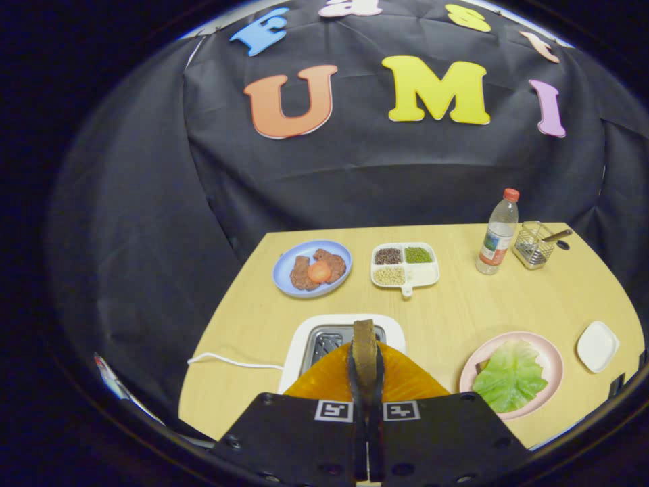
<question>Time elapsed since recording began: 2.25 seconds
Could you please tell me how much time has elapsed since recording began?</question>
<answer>2.25 seconds</answer>
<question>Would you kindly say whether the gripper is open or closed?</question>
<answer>Closed around an item</answer>
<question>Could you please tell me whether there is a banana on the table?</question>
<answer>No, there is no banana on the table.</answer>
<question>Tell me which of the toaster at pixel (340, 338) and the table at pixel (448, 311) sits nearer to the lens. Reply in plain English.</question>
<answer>Between the table at pixel (448, 311) and the toaster at pixel (340, 338), the nearer to the camera turns out to be the toaster.</answer>
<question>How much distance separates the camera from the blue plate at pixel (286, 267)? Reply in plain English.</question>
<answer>The distance between the camera and the blue plate at pixel (286, 267) comes out to 0.562 m.</answer>
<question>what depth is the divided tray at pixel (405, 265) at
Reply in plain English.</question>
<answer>As far as I can tell, the divided tray at pixel (405, 265) is 0.475 m from the camera.</answer>
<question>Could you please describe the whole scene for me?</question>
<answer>A gripper holding a brownish piece reaches over a light wooden table set with several plates and dishes of food, a bottle, a small wire basket and a white appliance with a cord. Behind the table hangs a dark cloth decorated with large colourful letters.</answer>
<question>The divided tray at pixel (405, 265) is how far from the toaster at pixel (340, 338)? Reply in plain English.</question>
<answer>The toaster at pixel (340, 338) and the divided tray at pixel (405, 265) sit about 0.321 m from each other.</answer>
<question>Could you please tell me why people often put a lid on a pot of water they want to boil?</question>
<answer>A lid traps heat, so the water boils faster.</answer>
